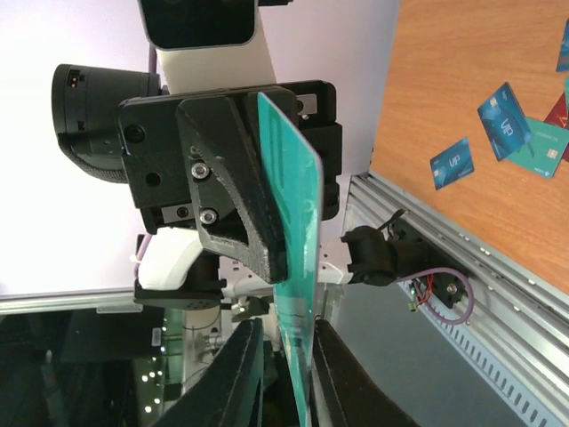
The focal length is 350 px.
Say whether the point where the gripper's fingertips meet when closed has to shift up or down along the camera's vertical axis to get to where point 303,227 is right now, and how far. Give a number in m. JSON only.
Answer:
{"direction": "up", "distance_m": 0.030}

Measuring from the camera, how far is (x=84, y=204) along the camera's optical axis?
71.5cm

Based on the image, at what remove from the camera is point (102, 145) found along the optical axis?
8.40 inches

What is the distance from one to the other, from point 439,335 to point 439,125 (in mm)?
334

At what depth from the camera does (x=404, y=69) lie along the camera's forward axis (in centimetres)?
63.6

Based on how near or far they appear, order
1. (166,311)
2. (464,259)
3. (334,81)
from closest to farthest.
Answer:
(464,259), (334,81), (166,311)

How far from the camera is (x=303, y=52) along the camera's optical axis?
2.314 ft

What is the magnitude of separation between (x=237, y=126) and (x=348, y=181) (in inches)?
30.09

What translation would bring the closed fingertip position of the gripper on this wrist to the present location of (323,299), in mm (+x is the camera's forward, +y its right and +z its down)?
(956, 123, 232)

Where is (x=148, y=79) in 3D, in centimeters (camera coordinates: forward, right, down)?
(21.6, -8.3, -8.2)

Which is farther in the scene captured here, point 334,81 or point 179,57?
point 334,81

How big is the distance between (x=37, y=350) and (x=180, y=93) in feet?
16.369

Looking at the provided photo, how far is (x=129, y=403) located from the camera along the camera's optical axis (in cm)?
563.4

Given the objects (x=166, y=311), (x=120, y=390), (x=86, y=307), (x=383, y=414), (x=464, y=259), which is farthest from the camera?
(x=120, y=390)

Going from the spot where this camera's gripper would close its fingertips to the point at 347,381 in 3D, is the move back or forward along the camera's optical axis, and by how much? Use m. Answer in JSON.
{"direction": "back", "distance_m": 0.035}

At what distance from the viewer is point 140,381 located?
562.9cm

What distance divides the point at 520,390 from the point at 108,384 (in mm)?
6364

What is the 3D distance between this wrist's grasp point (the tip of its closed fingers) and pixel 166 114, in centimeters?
9.8

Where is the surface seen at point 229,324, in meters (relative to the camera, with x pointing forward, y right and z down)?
(1.007, -0.150, 0.327)

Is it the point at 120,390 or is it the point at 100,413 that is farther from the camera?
the point at 120,390

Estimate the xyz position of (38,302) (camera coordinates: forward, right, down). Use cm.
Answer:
(76.7, -53.9, 20.4)

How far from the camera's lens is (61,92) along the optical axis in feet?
0.652

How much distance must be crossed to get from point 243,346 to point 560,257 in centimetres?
42.9

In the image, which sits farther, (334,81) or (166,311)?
(166,311)

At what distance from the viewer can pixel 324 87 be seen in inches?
6.50

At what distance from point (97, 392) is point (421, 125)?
19.820 ft

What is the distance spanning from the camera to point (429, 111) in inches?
22.56
